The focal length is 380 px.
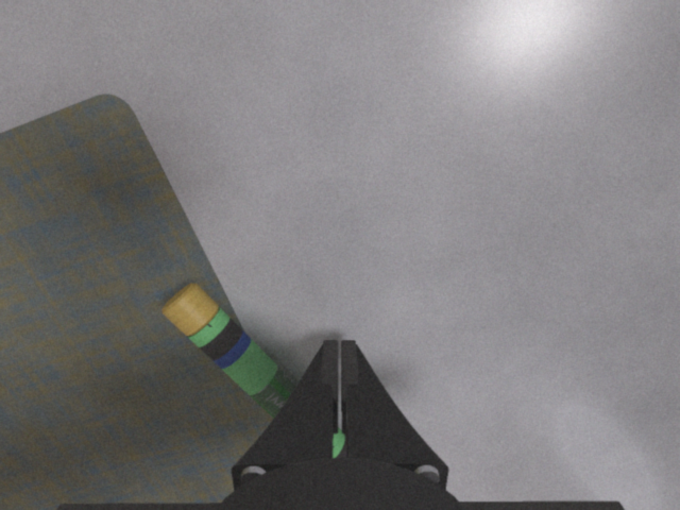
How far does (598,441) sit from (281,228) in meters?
0.174

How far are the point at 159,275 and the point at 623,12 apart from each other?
171 millimetres

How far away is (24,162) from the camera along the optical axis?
0.124m

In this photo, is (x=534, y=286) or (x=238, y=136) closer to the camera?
(x=238, y=136)

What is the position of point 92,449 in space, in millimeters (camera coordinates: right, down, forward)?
(-113, 89, 172)

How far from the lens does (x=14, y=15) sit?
4.27 inches

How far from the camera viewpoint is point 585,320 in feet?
0.489

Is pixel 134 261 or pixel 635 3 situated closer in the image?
pixel 635 3

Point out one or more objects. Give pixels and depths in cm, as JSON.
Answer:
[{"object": "marker", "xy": [234, 352], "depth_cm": 13.6}]

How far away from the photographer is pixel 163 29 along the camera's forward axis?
0.362ft

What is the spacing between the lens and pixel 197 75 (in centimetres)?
11.5

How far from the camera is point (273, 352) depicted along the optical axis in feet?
0.503

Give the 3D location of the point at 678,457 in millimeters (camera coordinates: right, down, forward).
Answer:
(160, 96, 178)

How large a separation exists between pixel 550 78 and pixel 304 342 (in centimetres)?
12.5

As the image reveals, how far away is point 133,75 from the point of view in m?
0.115

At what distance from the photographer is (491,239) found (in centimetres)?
13.6

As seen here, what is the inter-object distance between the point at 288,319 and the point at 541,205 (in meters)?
0.101
